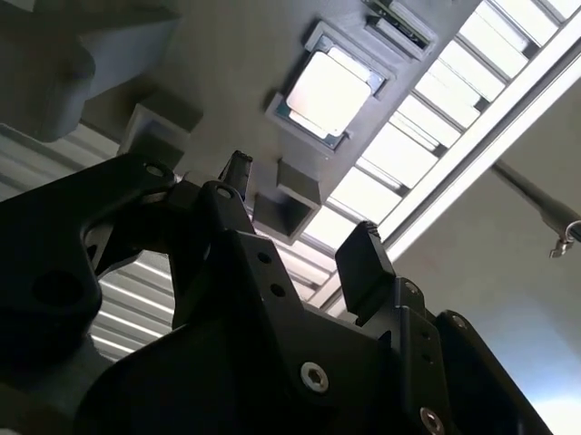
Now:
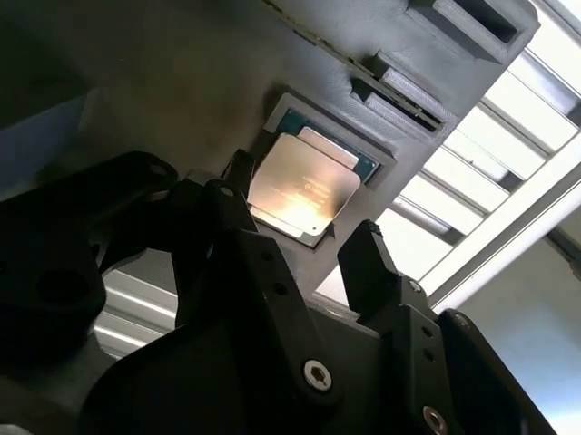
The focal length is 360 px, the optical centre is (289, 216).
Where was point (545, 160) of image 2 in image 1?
[504, 86]
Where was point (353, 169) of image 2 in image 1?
[366, 82]
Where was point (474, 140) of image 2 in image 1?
[452, 68]
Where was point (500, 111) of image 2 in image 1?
[472, 45]
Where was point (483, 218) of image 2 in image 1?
[460, 134]
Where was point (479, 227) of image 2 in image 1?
[458, 141]
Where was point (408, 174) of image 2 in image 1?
[405, 92]
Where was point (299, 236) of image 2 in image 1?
[323, 137]
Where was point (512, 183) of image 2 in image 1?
[482, 104]
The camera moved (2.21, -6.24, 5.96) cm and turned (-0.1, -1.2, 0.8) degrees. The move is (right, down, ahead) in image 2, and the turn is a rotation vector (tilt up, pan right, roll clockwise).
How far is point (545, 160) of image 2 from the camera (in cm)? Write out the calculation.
In image 1: (504, 86)
Lens distortion: small
Without the rotation = (504, 86) rotated by (0.1, 1.2, -0.8) degrees = (513, 81)
Shift in y = 81 - 160 = -79 px
Pixels from centre = 81 - 216 = -135 px
Depth = (focal length * move down - pixels from centre * move ahead) / shift = (360 * (-6.24) - (-135) * 5.96) / (-79) = (-2246.4 - (-804.6)) / (-79) = -1441.8 / (-79) = 18.3 cm
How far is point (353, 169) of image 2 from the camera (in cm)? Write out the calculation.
In image 1: (366, 82)
Lens distortion: small
Without the rotation = (366, 82) rotated by (0.1, 1.2, -0.8) degrees = (372, 80)
Shift in y = 80 - 169 = -89 px
Pixels from centre = 80 - 216 = -136 px
Depth = (focal length * move down - pixels from centre * move ahead) / shift = (360 * (-6.24) - (-136) * 5.96) / (-89) = (-2246.4 - (-810.56)) / (-89) = -1435.84 / (-89) = 16.1 cm
